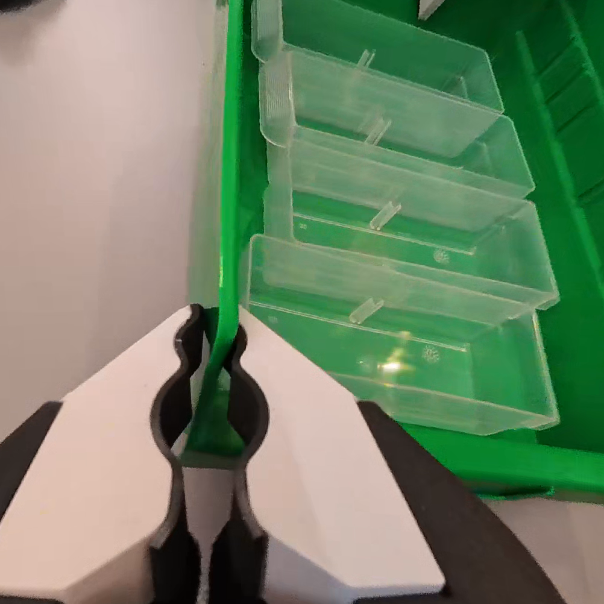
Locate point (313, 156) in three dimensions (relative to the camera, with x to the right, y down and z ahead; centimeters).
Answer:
(0.1, -6.7, 24.7)

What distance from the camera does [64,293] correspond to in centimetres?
24.9

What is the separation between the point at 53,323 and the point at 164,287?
0.208 feet

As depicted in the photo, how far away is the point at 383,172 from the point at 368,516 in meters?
0.208

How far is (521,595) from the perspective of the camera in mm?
65

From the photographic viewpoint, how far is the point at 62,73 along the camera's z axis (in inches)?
14.04

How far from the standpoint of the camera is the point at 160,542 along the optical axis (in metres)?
0.063

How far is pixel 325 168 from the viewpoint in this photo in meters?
0.252

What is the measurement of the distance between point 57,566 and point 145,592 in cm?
1.4

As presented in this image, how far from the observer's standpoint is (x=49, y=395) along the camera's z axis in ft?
0.700

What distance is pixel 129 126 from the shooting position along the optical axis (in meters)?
0.339

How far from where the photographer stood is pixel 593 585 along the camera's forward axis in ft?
0.754

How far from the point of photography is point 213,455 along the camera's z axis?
0.465 ft

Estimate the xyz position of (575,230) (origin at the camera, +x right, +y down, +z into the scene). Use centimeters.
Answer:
(12.6, -3.1, 26.8)

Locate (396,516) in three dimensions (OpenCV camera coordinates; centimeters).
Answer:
(1.3, 3.3, 7.4)
